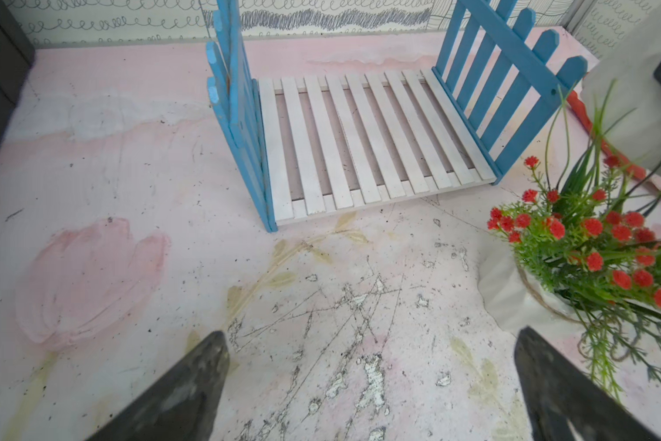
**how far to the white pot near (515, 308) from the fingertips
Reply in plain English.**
Distance from the claw tips to the white pot near (515, 308) is estimated at 0.218 metres.

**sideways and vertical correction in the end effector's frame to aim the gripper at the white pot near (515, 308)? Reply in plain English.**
To line the gripper up with the white pot near (515, 308) in its own frame, it should move 0.128 metres right and 0.126 metres down.

